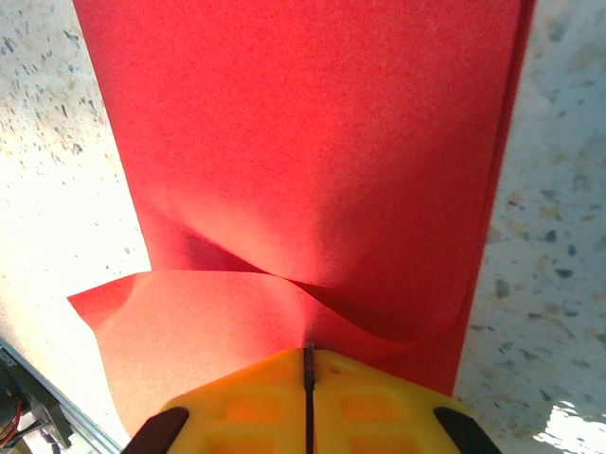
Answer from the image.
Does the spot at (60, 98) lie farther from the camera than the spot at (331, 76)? yes
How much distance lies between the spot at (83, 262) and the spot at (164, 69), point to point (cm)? 11 cm
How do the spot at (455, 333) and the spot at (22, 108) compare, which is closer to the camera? the spot at (455, 333)
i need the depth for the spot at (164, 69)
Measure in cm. 8 cm
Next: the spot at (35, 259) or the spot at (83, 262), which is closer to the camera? the spot at (83, 262)
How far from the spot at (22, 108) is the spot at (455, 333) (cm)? 16 cm
